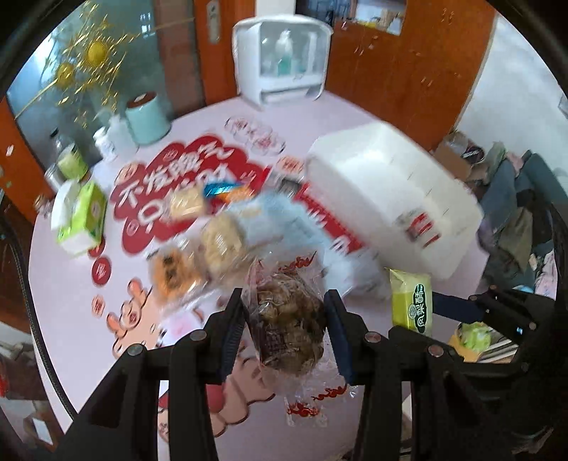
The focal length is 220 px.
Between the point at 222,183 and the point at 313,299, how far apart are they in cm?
33.4

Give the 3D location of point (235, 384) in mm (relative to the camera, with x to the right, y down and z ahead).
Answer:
(-61, 190, 238)

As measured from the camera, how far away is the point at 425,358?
0.202ft

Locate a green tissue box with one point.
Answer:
(80, 216)

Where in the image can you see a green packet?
[412,301]

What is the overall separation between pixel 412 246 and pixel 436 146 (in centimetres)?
178.6

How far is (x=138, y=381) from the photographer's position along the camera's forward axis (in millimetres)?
49

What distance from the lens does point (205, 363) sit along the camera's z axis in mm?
67

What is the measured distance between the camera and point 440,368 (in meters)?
0.05

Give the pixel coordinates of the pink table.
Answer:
(71, 291)

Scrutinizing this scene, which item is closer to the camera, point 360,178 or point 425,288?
point 425,288

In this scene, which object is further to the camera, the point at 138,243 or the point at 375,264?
the point at 138,243

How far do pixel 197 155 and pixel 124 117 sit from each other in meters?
0.26

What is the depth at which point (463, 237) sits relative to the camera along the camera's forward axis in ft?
1.06

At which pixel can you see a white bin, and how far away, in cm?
(391, 199), 41.0 cm

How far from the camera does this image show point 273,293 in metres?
0.10

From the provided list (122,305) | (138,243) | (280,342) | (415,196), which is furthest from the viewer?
(415,196)

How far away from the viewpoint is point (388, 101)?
1491 millimetres

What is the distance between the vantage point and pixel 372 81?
147.8cm

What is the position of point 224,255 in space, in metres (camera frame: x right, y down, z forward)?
(-0.078, 0.020, 0.286)

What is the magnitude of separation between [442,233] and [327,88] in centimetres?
224.6

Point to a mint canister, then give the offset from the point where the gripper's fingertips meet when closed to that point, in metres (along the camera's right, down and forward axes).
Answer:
[147, 117], offset (-0.347, -0.352, 0.288)
